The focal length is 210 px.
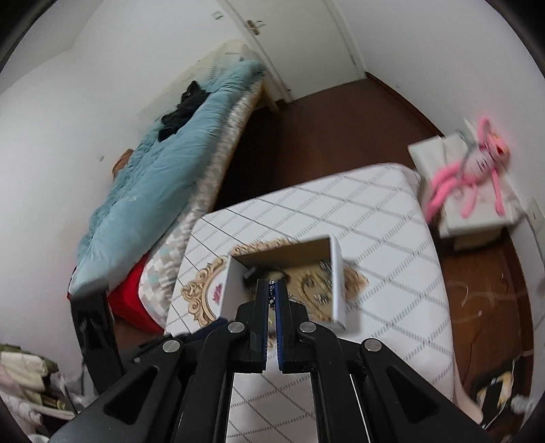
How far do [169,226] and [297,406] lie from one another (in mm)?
603

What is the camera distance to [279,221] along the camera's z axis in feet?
1.46

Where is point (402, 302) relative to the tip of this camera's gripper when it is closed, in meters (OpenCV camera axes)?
(0.185, 0.063, 0.113)

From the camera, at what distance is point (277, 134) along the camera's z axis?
163.4 centimetres

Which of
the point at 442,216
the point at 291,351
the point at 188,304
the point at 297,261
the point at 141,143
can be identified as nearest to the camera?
the point at 291,351

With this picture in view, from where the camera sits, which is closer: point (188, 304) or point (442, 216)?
point (188, 304)

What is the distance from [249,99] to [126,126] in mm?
1752

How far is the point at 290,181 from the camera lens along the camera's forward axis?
1217 mm

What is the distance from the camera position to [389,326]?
9.22 inches

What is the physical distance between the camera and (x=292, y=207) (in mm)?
448

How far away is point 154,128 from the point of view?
1630 millimetres

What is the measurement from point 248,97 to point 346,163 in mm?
824

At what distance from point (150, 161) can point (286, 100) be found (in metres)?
1.56

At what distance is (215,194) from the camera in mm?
769

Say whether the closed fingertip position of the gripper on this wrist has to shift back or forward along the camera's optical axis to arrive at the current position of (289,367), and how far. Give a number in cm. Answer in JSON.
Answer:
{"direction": "back", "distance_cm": 6.3}

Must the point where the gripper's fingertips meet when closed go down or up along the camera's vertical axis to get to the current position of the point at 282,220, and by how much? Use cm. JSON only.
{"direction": "up", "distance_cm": 5.9}

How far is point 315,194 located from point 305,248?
167 millimetres

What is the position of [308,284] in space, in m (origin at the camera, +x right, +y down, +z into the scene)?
(0.060, 0.086, 0.332)

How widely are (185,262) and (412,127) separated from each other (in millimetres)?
1407

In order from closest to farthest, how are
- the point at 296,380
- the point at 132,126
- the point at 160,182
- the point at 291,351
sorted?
the point at 291,351, the point at 296,380, the point at 160,182, the point at 132,126

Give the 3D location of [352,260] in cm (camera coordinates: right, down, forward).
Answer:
(13.2, 4.6, 32.0)

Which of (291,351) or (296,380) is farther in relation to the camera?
(296,380)

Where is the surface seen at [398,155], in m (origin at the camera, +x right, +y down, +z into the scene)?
(0.688, -0.409, 0.933)

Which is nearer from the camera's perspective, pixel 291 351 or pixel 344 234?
pixel 291 351

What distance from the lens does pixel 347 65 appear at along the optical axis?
1.51 m

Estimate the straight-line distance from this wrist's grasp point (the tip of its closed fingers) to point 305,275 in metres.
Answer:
0.22

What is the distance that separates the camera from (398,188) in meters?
0.34
